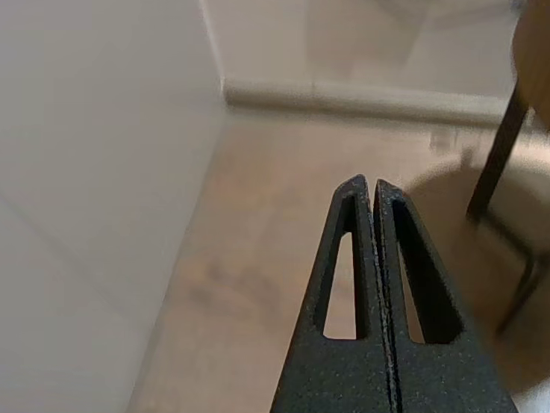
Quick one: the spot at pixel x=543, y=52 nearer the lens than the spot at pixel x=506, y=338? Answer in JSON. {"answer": true}
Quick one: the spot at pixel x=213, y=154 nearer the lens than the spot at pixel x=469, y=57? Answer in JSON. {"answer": false}
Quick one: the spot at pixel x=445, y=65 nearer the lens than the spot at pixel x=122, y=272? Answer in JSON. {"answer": false}
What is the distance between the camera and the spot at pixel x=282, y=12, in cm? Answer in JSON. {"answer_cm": 92.5}
